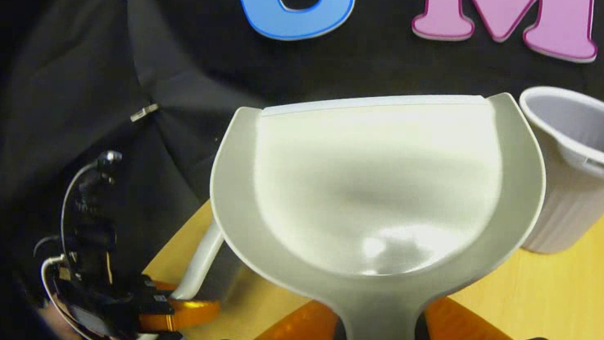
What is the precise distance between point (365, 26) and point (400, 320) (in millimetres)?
637

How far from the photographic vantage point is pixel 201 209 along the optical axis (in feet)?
2.04

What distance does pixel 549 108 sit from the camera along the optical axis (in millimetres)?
218

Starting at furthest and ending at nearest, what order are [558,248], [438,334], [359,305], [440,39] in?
[440,39] > [558,248] > [359,305] > [438,334]

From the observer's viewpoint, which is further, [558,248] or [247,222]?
[558,248]

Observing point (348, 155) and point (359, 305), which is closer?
point (359, 305)

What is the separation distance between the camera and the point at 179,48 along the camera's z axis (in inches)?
28.74

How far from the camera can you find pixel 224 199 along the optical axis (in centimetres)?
15.9

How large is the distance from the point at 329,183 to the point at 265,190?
4.7cm

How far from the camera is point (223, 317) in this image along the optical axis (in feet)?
1.20

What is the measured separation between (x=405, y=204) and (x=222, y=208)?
4.34 inches

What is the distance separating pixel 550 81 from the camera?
355 millimetres

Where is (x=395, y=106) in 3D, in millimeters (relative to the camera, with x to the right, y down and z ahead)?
(64, -51, 170)

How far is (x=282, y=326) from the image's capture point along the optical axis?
9.6 cm

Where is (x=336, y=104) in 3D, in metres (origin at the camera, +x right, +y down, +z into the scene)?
(0.024, -0.055, 0.188)

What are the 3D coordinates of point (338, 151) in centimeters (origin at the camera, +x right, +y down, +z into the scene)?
(2.4, -1.4, 17.7)

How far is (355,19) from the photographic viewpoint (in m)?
0.52

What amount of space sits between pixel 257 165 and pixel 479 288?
0.37 m

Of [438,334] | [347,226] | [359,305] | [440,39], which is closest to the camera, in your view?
[438,334]

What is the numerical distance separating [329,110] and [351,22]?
0.49 metres

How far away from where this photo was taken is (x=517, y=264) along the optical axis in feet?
0.95

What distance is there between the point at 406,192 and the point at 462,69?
0.52 m
